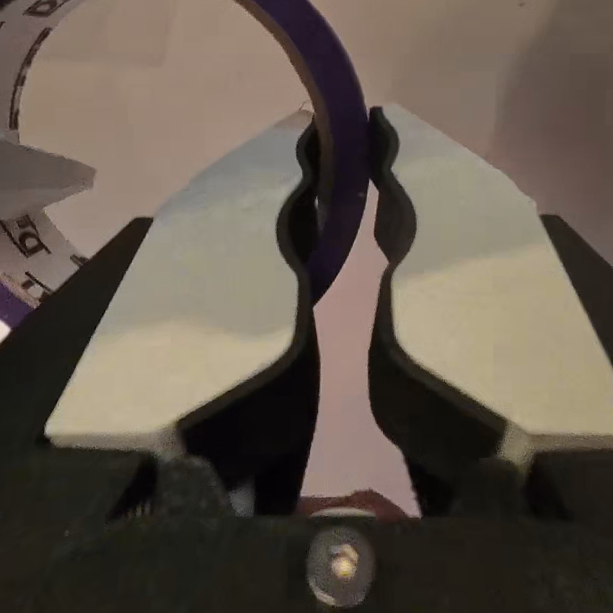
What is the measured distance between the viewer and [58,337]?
0.260 ft

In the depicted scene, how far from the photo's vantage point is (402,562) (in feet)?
0.183

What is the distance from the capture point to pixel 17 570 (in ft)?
0.197

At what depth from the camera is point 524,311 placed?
78 mm

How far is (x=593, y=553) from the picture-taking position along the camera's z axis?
55 mm

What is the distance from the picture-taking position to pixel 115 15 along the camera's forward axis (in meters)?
0.257

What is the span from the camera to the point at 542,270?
0.082 meters

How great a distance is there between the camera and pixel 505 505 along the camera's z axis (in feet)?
0.202

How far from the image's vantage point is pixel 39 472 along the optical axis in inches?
2.67
